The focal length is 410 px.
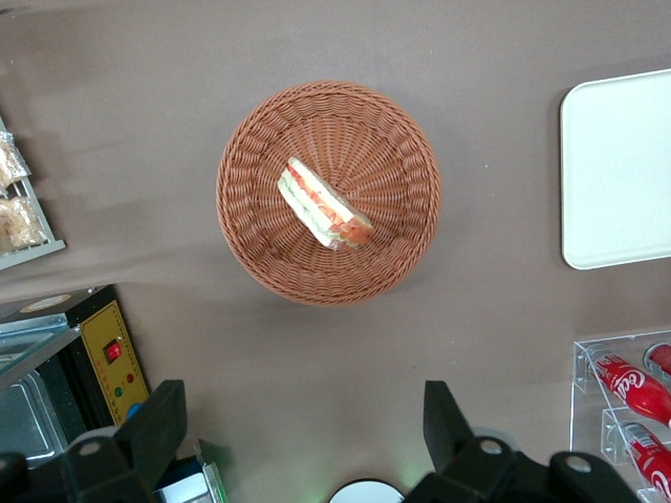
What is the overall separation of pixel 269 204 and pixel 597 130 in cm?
46.9

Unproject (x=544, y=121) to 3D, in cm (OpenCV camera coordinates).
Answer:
(28.7, -18.9, 56.2)

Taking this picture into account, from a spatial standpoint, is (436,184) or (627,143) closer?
(436,184)

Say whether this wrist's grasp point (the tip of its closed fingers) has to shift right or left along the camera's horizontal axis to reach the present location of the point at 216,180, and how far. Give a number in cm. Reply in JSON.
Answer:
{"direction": "left", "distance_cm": 16.1}

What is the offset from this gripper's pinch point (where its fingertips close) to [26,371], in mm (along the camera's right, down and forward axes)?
(-311, 67, 256)

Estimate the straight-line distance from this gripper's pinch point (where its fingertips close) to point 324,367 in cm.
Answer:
50.7

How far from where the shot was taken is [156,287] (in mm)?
617

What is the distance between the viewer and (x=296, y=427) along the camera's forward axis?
683 millimetres

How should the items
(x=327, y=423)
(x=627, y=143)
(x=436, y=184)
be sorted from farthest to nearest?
(x=327, y=423) → (x=627, y=143) → (x=436, y=184)

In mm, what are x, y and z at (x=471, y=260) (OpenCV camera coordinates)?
(200, 5, 612)

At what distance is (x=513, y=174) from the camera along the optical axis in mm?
580

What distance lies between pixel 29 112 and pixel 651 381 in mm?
920

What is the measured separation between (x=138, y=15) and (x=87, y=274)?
14.57 inches

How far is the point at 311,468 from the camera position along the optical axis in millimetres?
705

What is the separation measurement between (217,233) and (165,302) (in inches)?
5.51

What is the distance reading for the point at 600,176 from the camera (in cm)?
58.0

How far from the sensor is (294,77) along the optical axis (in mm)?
544

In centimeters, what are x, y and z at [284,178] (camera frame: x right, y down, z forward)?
(-7.2, -10.4, 54.3)

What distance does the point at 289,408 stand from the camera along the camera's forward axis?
67.4 cm

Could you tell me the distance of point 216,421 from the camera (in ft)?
2.23

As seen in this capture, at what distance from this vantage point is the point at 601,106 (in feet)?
1.82

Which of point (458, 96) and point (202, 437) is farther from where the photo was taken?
point (202, 437)

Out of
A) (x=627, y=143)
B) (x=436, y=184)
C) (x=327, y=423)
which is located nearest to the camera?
(x=436, y=184)

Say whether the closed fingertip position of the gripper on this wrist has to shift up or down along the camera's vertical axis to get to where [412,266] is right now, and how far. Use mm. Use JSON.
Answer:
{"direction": "up", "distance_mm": 39}

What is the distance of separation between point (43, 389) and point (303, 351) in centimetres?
34.4

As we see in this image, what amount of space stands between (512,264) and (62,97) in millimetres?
679
